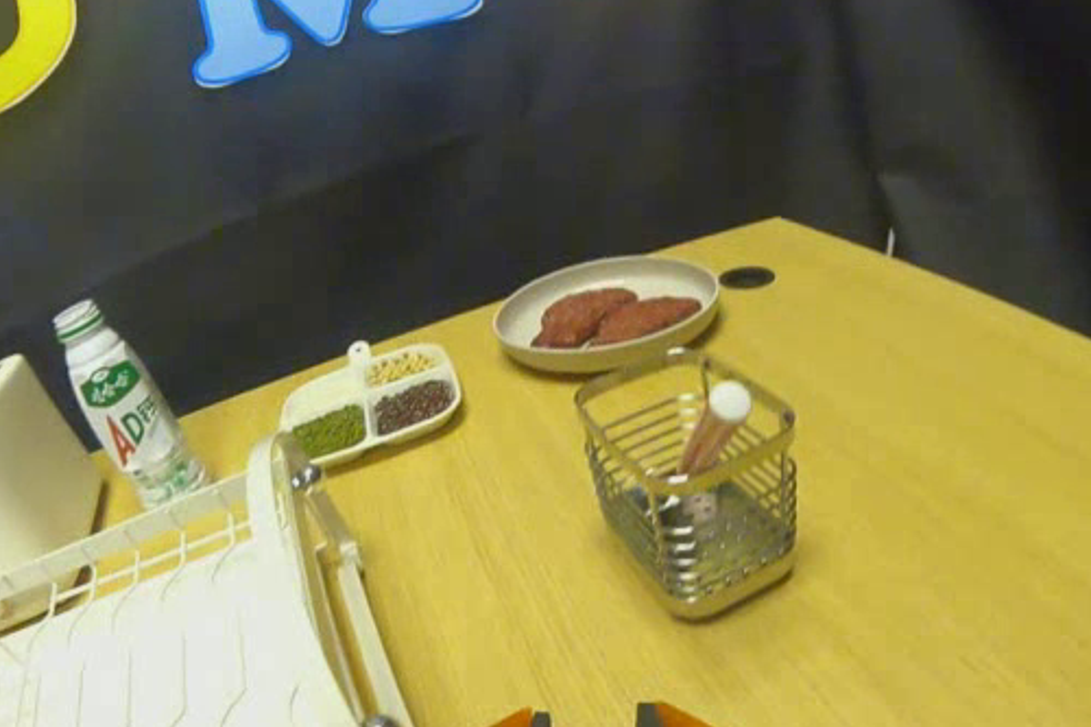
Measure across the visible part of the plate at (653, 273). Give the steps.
Physical size ≈ 19.1 cm
Opposite edges: (500, 340), (718, 286)
Apparent size = √((718 - 500)² + (340 - 286)²) = 225 px
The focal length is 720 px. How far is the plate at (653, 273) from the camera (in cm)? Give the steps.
Distance = focal length · physical size / apparent size = 720 · 19.1 / 225 = 61.1 cm
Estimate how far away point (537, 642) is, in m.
0.31
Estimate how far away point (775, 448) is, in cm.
25.7
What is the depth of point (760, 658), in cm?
27.4
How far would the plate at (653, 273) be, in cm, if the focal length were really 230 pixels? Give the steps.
Distance = focal length · physical size / apparent size = 230 · 19.1 / 225 = 19.5 cm
